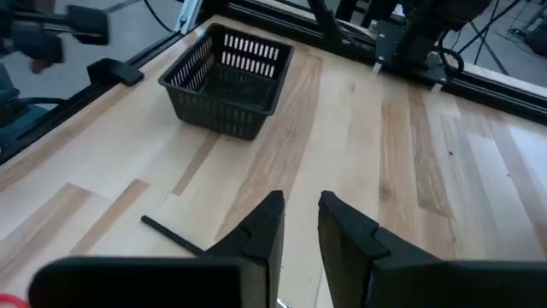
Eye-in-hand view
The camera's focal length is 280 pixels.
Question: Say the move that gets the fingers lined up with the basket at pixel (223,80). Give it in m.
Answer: left: 0.078 and up: 0.018

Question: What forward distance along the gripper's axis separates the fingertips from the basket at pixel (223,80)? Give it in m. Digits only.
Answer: 0.283

